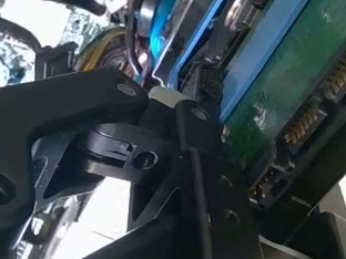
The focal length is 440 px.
Report the depth value at the disk located at column 331, row 47. Use a full sentence.
The disk located at column 331, row 47 has a depth from the camera of 97 mm.
Pick the farther one: point column 211, row 40 or point column 95, row 141. Use a full sentence.
Of the pair point column 211, row 40 and point column 95, row 141, the one farther out is point column 211, row 40.
Give the depth of point column 10, row 78 relative to the camera. Use a full sentence.
Seen from the camera, point column 10, row 78 lies at a depth of 374 mm.
I want to know how far point column 337, row 150 is from the camera. Tell me briefly.
Point column 337, row 150 is at a depth of 98 mm.
If you measured from the camera, would point column 213, row 202 or point column 270, row 150 be closer? Use a full sentence.
In the comparison between point column 213, row 202 and point column 270, row 150, the closer to the camera is point column 213, row 202.
Point column 269, row 69 is how far from the camera? Use a full sentence.
The distance from the camera to point column 269, row 69 is 123 mm.
What distance separates the disk located at column 331, row 47 from point column 213, row 202? Use a full sentence.
The vector from the disk located at column 331, row 47 to point column 213, row 202 has a length of 46 mm.
how far is it point column 269, row 69 to point column 270, row 150
Use a full sentence.
Taking depth into account, point column 269, row 69 and point column 270, row 150 are 28 mm apart.
